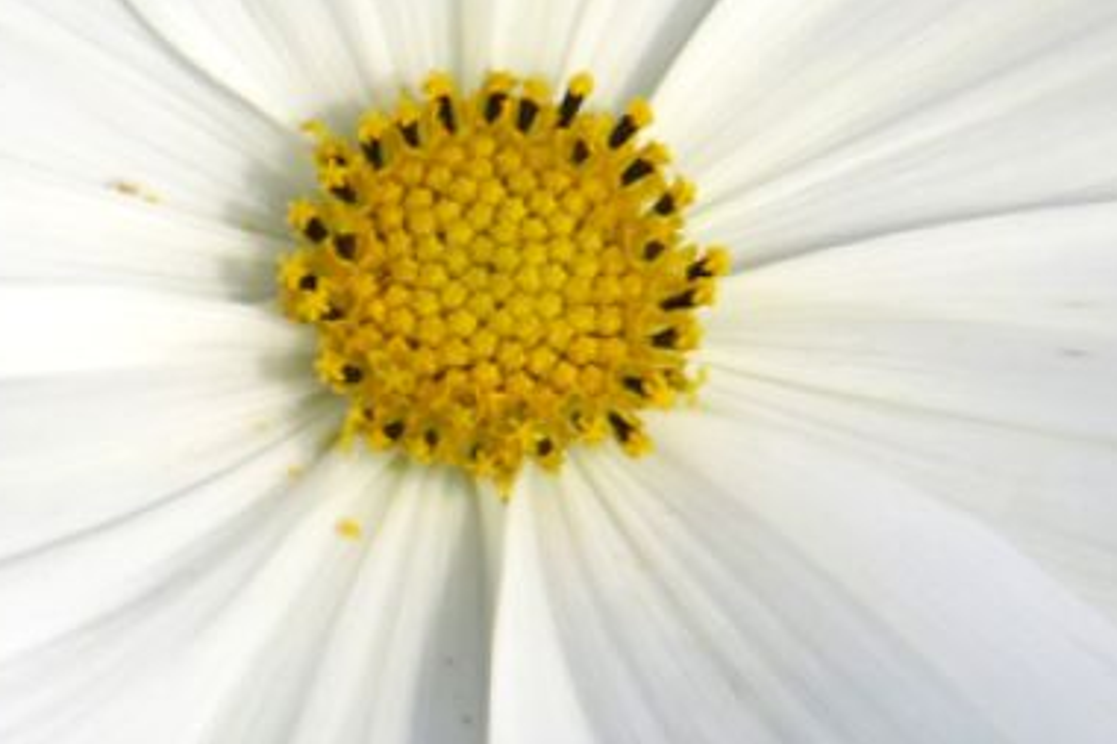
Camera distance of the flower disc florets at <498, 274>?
22.0 centimeters
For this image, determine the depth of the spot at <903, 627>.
21.5 centimeters
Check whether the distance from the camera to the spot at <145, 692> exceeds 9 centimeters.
Yes
